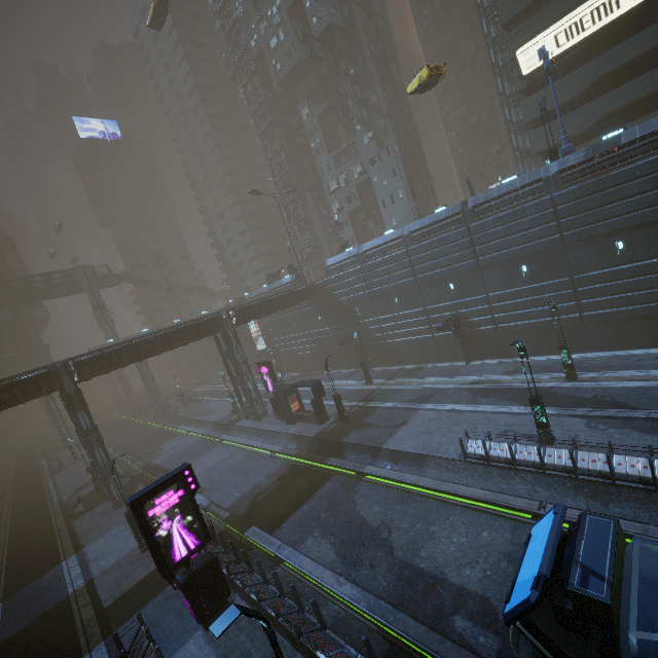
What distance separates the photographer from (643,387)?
18391 mm

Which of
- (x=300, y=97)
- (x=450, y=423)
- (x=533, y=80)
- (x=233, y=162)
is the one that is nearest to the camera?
(x=450, y=423)

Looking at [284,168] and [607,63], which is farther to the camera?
[284,168]

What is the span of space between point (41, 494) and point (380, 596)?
40.2 metres

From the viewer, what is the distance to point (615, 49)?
87.4 ft

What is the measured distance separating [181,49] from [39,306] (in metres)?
61.7

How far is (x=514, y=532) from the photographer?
13617mm

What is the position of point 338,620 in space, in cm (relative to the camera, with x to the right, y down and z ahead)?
(36, 1085, 1225)

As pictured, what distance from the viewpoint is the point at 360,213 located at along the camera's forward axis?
52562mm

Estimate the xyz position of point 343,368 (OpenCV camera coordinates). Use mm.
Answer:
(1968, 5226, 43438)

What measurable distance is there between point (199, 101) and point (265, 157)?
26709 millimetres

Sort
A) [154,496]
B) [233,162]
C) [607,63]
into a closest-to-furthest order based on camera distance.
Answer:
1. [154,496]
2. [607,63]
3. [233,162]

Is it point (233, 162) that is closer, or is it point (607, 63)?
point (607, 63)

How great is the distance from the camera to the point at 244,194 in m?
71.4

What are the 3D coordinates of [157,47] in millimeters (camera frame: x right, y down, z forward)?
(-37332, -61324, 71750)

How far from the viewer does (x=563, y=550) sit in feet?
21.6

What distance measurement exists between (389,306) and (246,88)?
4779cm

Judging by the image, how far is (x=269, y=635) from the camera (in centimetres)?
665

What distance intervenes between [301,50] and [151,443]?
189 ft

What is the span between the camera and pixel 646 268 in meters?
21.0

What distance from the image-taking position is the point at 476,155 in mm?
59625

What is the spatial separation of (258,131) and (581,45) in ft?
148

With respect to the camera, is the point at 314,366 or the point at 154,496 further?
the point at 314,366
